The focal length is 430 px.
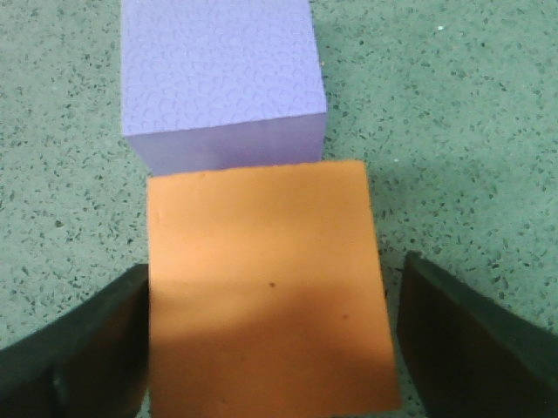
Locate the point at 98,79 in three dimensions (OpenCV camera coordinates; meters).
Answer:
(-0.085, -0.052, 0.203)

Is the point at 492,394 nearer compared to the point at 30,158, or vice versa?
the point at 492,394

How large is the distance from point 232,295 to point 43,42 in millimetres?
181

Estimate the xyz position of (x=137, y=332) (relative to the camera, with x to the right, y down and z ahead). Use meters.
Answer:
(-0.032, 0.032, 0.097)

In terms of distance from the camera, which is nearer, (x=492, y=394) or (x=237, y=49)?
(x=492, y=394)

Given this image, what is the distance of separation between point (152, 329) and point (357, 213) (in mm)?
56

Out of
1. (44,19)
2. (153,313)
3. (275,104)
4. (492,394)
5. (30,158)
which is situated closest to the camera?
(492,394)

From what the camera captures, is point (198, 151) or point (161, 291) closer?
point (161, 291)

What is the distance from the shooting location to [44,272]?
0.172 m

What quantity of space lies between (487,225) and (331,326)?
0.101 meters

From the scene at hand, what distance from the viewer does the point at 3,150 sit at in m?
0.192

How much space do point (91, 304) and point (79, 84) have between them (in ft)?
0.482

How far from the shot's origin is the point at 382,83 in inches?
7.69

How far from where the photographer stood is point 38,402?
64mm

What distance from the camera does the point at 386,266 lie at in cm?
16.7

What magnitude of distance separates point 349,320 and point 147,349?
48mm

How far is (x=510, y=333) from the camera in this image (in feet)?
0.247

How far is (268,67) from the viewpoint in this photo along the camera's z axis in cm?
12.9

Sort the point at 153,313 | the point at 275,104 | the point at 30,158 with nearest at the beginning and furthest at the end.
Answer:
1. the point at 153,313
2. the point at 275,104
3. the point at 30,158

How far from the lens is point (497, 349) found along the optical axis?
0.244 ft

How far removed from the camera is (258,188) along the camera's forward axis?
0.110 m

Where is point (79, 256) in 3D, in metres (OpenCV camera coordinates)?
(-0.080, 0.027, 0.173)

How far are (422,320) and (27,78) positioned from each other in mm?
202
